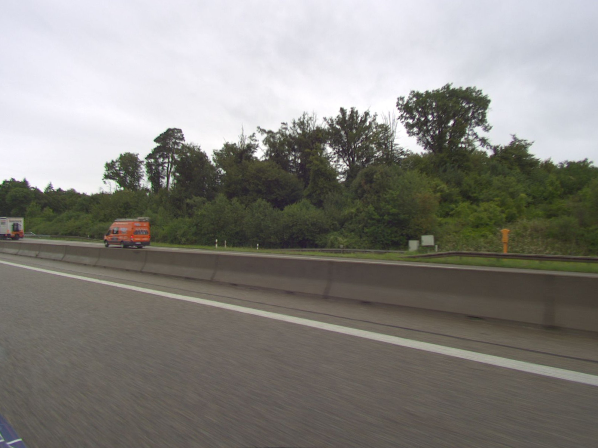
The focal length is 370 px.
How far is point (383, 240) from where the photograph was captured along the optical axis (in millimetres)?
43790

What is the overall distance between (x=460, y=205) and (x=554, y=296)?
4563 centimetres

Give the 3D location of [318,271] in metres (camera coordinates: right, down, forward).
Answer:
(0.44, 1.04, 8.51)

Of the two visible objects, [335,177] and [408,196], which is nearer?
[408,196]

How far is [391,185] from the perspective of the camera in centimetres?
4524

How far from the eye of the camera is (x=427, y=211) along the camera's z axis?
142 ft

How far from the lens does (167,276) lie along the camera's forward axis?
39.1 ft

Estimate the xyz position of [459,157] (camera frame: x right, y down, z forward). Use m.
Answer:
(27.95, -11.32, 66.68)

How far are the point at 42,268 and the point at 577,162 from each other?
3016 inches

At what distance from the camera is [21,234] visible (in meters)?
60.9

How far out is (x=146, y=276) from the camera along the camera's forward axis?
39.4 ft

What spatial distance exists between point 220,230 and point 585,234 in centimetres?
4526

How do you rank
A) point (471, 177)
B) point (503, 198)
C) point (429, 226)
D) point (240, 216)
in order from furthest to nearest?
point (471, 177) > point (240, 216) > point (503, 198) > point (429, 226)

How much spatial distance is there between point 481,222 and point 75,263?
139 ft

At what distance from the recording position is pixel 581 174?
63823 millimetres

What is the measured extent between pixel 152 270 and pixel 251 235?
137 ft

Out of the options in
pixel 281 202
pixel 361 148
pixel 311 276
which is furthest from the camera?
pixel 361 148

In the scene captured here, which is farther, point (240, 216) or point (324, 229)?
point (240, 216)

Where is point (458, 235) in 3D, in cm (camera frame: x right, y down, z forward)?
(1866, 128, 4481)

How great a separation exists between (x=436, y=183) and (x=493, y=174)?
10865 millimetres

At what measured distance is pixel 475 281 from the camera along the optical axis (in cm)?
650

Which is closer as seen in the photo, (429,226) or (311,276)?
(311,276)

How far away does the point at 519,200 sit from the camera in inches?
1897
